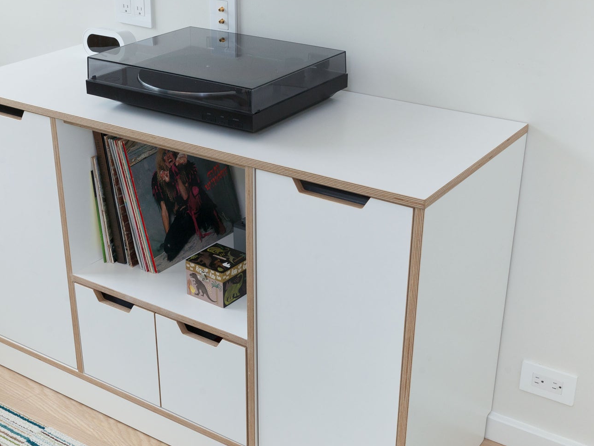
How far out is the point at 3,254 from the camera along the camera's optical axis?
78.7 inches

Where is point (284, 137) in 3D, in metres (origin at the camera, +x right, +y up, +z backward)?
(-0.03, 0.17, -1.57)

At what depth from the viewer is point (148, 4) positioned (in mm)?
2066

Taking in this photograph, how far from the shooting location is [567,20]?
155cm

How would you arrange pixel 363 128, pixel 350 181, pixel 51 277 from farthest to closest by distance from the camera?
pixel 51 277 > pixel 363 128 > pixel 350 181

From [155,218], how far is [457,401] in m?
0.79

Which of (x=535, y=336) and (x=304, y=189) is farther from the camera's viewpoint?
(x=535, y=336)

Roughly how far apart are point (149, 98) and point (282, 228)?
1.40 feet

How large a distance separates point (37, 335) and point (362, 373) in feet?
3.14

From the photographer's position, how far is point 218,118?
1.58 meters

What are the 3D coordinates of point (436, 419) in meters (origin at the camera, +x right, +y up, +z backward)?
(0.28, -0.40, -1.62)

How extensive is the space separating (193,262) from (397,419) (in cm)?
57

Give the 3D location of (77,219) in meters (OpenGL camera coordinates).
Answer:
(-0.51, 0.01, -1.86)

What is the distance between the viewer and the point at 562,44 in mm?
1567

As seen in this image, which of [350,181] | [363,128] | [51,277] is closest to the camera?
[350,181]

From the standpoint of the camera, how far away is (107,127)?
1.64m

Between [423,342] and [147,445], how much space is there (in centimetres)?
78

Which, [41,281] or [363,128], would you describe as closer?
[363,128]

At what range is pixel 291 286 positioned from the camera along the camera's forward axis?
1519 millimetres

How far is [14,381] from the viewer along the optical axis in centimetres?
210

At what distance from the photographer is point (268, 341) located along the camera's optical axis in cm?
160

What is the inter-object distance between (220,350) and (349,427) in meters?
0.32

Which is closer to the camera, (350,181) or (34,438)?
(350,181)
